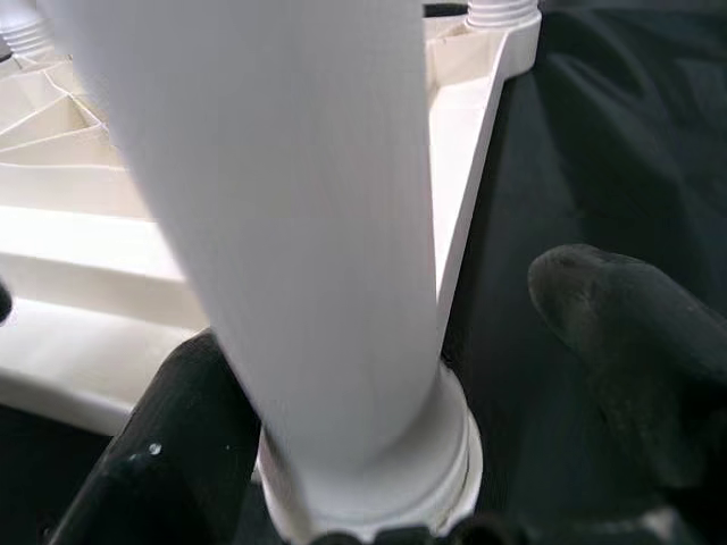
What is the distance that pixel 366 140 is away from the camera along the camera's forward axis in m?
0.050

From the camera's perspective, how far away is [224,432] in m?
0.063

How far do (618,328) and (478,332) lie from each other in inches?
3.97

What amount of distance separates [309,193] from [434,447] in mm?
51

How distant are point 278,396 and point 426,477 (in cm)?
2.9

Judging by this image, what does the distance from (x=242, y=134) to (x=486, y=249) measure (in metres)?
0.174

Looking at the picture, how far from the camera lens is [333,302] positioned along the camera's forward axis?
0.180 ft

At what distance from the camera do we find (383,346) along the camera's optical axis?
60 millimetres

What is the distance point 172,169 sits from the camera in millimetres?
47

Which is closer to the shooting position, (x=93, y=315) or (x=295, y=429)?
(x=295, y=429)

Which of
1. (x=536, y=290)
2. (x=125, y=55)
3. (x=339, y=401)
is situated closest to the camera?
(x=125, y=55)

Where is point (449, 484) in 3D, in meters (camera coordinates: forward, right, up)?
(0.083, 0.015, -0.039)

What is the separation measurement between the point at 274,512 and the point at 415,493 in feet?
0.102

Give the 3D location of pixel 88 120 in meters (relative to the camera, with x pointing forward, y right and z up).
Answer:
(0.246, -0.149, 0.079)

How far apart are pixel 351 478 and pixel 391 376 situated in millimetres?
20

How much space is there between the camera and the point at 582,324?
8.0cm

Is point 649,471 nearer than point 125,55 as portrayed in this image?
No

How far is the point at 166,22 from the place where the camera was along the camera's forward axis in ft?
0.127

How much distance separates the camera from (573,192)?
0.763ft

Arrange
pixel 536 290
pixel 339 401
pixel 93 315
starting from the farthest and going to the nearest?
pixel 93 315
pixel 536 290
pixel 339 401

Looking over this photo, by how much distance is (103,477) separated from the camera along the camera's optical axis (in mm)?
55

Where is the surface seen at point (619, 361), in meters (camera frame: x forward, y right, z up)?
(0.070, 0.039, -0.015)

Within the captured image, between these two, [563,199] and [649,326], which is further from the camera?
[563,199]
